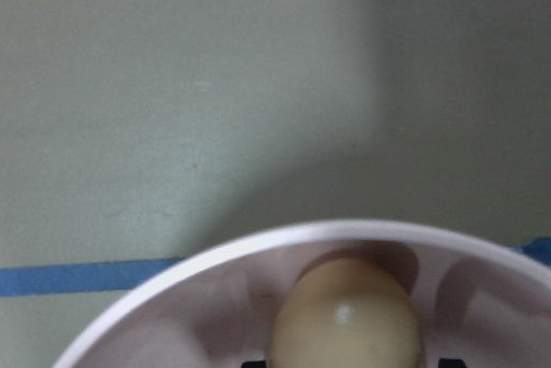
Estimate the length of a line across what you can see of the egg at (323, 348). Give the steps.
Actual size ≈ 4.4 cm
Endpoints: (271, 339), (418, 365)
Apparent size = sqrt((418 - 271)^2 + (365 - 339)^2) = 149 px
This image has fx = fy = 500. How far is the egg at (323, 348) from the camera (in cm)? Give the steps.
Distance from the camera = focal length * actual size / apparent size = 500 * 4.4 / 149 = 14.8 cm
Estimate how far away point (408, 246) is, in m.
0.166
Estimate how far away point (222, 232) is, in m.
0.167
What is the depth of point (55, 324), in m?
0.173
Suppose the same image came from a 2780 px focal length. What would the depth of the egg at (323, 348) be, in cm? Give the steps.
Distance from the camera = focal length * actual size / apparent size = 2780 * 4.4 / 149 = 82.1 cm
